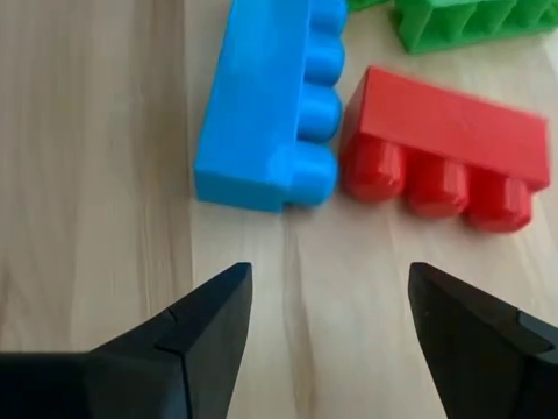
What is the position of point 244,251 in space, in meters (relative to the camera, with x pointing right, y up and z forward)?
(-0.015, -0.019, 0.170)

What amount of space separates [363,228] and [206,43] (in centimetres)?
13.2

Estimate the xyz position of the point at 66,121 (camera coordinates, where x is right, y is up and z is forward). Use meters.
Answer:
(-0.100, 0.042, 0.181)

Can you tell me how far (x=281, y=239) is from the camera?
175 mm

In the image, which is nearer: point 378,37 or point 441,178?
point 441,178

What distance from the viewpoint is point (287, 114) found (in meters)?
0.161

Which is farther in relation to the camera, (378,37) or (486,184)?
(378,37)

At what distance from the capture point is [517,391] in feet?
0.194

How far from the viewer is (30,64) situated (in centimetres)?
18.9

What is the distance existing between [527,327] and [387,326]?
0.352ft

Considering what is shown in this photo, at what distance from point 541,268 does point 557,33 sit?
18.0 cm

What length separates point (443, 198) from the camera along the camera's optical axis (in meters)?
0.167

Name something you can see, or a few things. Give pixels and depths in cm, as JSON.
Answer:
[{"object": "blue block", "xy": [264, 105], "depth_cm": 16.0}]

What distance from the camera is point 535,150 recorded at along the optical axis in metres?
0.175

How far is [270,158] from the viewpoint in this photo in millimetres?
153

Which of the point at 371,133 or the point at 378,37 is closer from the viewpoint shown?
the point at 371,133

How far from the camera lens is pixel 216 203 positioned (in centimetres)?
17.6

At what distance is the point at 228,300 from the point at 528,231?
184 mm
